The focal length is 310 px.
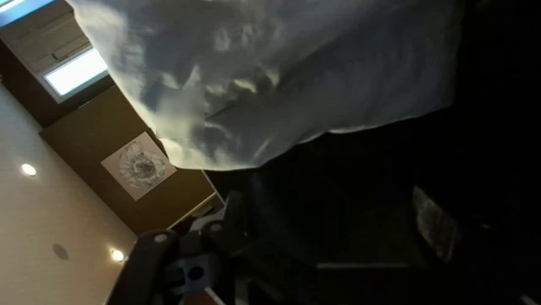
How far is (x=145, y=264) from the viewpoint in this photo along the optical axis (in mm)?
94

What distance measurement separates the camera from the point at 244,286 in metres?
0.10

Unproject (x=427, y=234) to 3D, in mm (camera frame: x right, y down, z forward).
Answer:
(72, 37, 145)

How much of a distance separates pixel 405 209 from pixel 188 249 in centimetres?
12.6

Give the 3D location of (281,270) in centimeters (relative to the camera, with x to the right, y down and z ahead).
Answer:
(0.3, 3.2, 8.5)

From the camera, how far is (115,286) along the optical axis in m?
0.09

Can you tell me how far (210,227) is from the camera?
0.376 ft

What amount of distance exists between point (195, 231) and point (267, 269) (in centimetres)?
4.3

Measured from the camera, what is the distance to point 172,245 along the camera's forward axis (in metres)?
0.10

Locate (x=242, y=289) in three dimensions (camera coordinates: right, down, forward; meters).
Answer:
(-0.009, 0.042, 0.097)

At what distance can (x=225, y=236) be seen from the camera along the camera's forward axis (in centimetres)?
11.0

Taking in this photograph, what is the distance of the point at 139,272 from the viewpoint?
91 millimetres

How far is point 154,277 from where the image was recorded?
0.292ft

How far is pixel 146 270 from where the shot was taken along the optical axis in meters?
0.09
